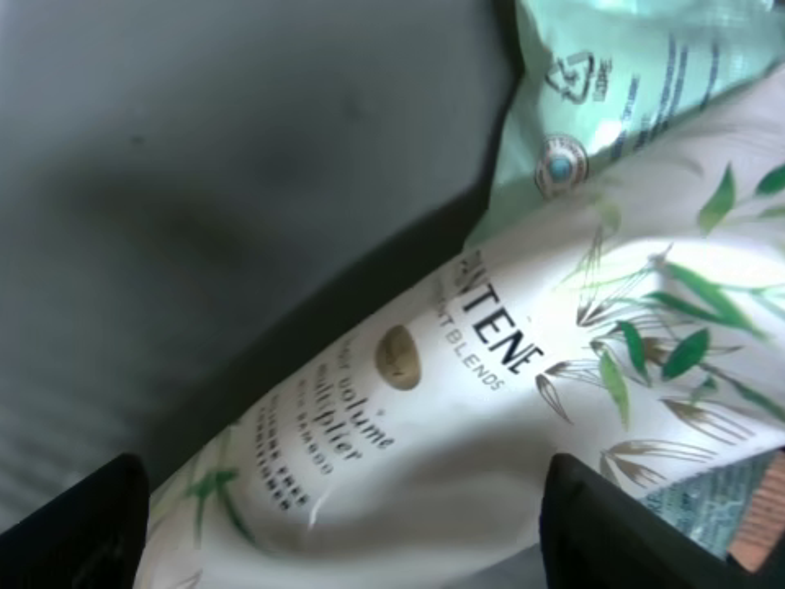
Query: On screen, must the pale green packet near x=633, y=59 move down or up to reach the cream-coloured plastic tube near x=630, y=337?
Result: Down
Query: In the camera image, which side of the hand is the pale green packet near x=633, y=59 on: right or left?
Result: Right
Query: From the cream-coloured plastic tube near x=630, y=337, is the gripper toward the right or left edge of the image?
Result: Left
